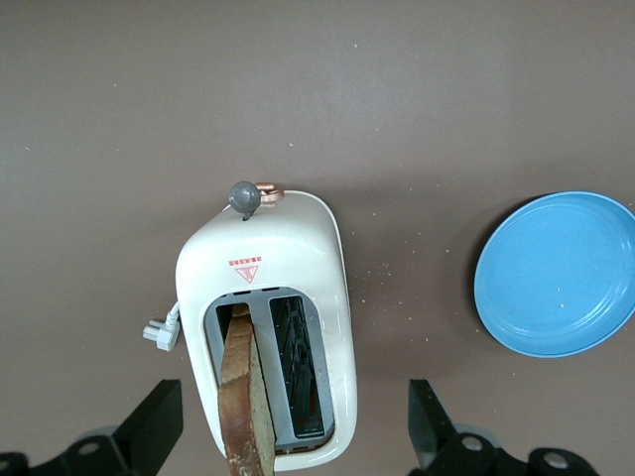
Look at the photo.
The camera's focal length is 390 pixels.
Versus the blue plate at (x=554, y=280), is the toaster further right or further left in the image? left
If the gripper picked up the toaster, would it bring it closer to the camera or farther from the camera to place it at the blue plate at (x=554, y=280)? farther
